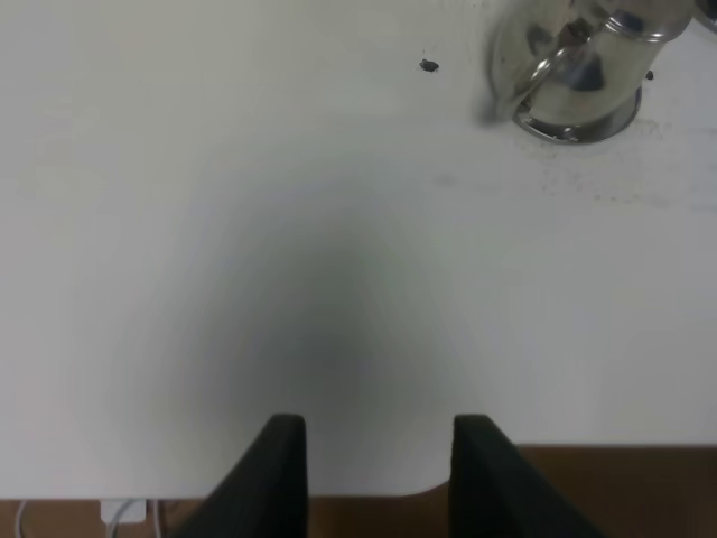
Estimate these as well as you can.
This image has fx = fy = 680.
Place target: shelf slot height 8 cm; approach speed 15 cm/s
Does the point near (583, 62) lie beyond 0.7 metres of the camera? Return a boolean. -> false
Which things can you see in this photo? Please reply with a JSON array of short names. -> ["metal vessel", "white tabletop", "gripper fingers", "cables", "small dark speck"]
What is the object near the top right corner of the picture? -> A shiny metal vessel with a handle
Please report the distance between the lens and the surface at (222, 163). -> 0.372 metres
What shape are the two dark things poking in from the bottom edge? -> They are wedge-like, each with a slanted outer side and a straighter inner side.
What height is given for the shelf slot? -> 8 cm
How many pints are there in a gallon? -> 8 pints
